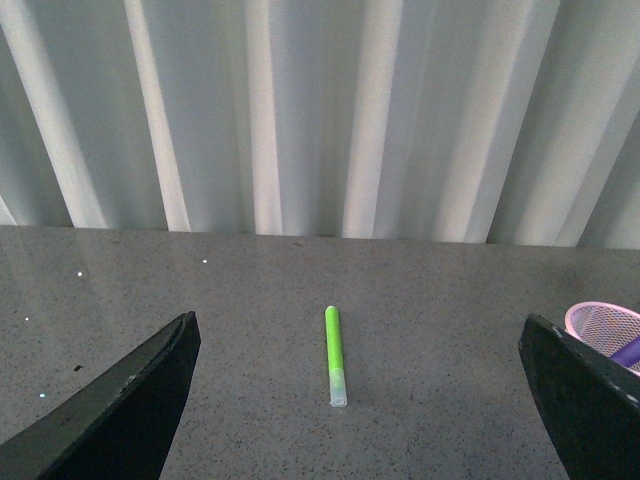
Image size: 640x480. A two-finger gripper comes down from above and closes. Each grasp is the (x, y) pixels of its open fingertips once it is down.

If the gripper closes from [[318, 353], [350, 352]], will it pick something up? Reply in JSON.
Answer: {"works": true}

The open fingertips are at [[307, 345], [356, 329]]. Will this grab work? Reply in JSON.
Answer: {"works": true}

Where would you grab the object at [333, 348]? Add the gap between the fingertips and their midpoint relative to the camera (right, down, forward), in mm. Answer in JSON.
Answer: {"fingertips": [[318, 353], [350, 353]], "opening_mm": 36, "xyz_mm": [17, 120, 447]}

